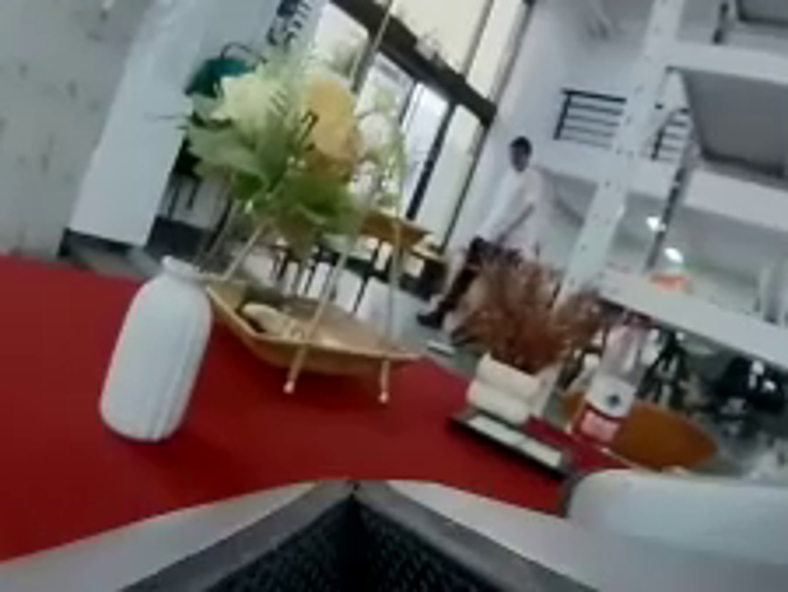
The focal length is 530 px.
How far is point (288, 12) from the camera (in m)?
4.04
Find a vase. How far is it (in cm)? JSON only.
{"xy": [159, 348], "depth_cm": 33.7}
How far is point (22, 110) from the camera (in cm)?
258.6
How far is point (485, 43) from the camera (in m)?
6.45
